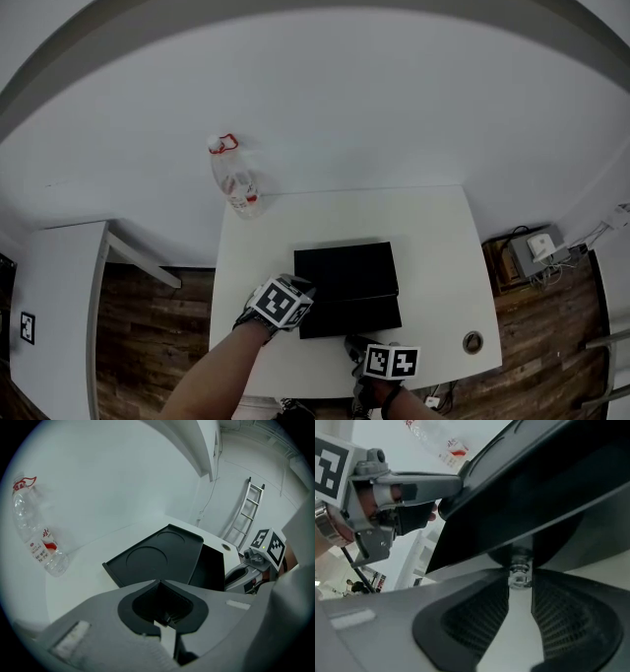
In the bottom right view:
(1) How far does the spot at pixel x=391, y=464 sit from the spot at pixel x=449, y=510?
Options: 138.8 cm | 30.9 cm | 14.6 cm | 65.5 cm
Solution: 65.5 cm
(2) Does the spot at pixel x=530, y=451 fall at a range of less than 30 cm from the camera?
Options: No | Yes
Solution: Yes
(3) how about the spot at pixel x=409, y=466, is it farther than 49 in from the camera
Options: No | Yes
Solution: No
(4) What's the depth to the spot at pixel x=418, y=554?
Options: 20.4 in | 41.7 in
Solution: 41.7 in
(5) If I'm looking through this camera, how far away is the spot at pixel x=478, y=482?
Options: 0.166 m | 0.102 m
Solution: 0.166 m
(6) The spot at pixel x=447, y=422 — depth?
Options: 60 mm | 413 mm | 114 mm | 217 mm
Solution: 413 mm
